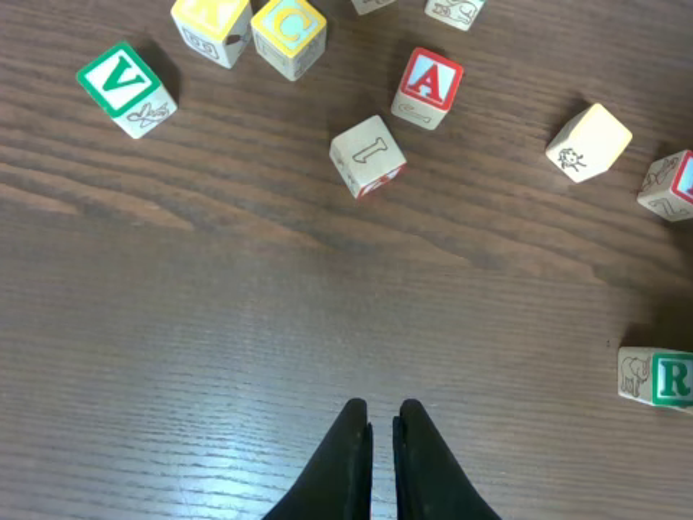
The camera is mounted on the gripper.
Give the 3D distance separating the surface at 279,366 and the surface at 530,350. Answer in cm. 14.9 cm
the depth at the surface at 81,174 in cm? 26.4 cm
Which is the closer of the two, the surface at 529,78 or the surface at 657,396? the surface at 657,396
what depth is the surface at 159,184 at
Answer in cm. 26.7 cm
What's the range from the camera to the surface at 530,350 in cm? 27.6 cm
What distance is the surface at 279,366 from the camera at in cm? 26.4 cm
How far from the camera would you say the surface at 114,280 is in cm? 26.1 cm
